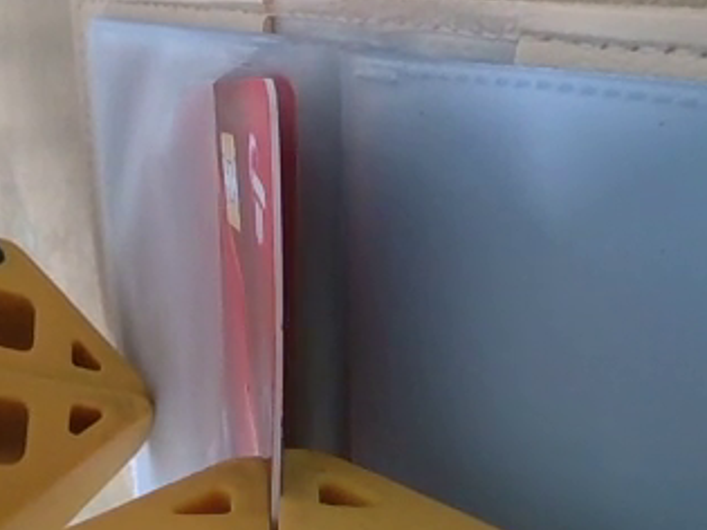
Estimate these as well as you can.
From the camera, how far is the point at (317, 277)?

approx. 0.116 metres

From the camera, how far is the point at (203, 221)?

approx. 0.134 metres

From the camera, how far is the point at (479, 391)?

approx. 0.096 metres

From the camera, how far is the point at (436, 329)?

approx. 0.100 metres

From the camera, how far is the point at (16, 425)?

approx. 0.137 metres

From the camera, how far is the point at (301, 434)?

approx. 0.121 metres

